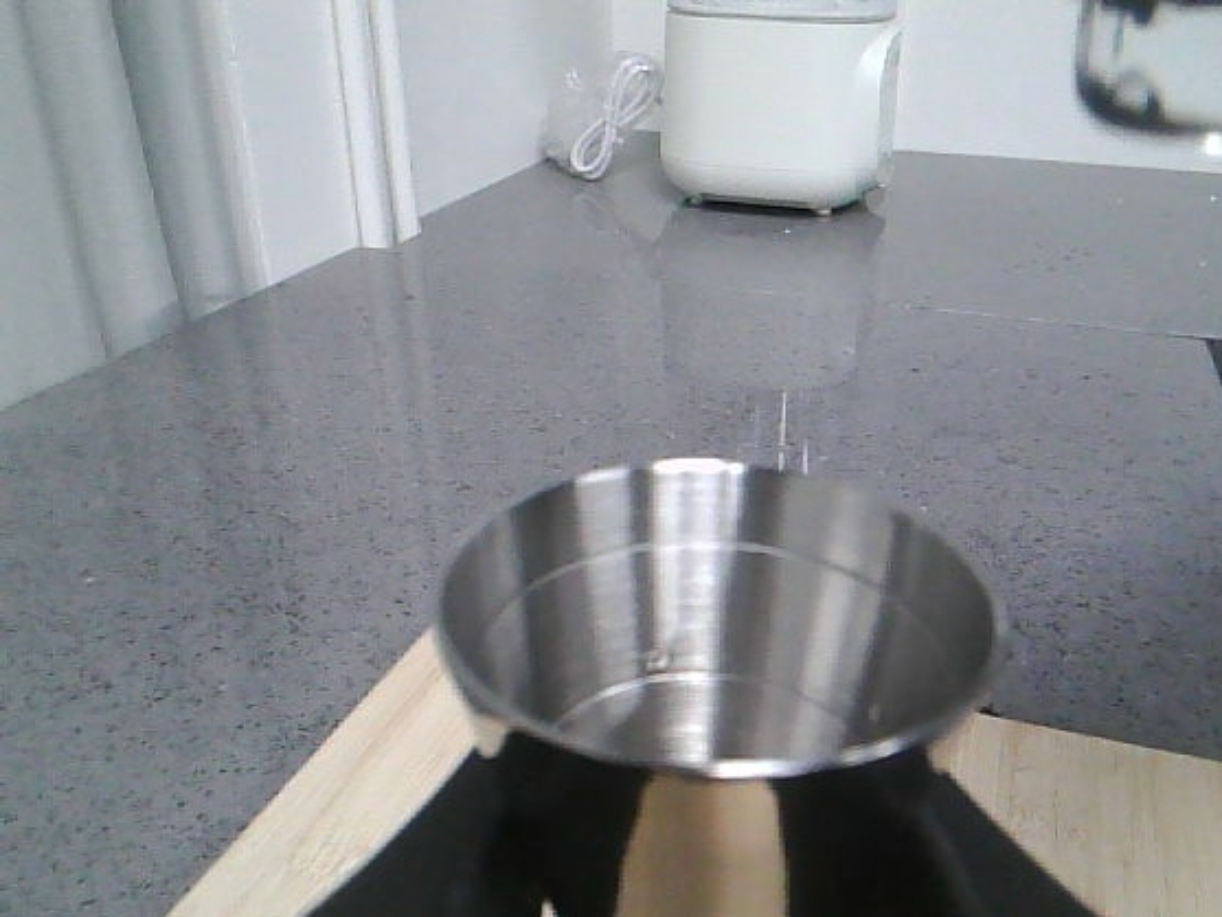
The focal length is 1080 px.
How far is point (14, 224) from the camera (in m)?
0.55
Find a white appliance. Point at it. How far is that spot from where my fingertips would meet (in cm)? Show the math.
Where the fingertips would meet: at (699, 790), depth ~ 11.6 cm
White appliance: at (777, 86), depth ~ 94.3 cm
Ahead = object depth - fingertip depth = 94.3 - 11.6 = 82.7 cm
Right of the fingertips ~ 6.5 cm
Down from the fingertips ~ -37.7 cm
Distance = sqrt(ahead**2 + right**2 + down**2) = sqrt(82.7**2 + 6.5**2 + (-37.7)**2) = 91.1 cm
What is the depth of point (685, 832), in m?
0.08
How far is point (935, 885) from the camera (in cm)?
8.3
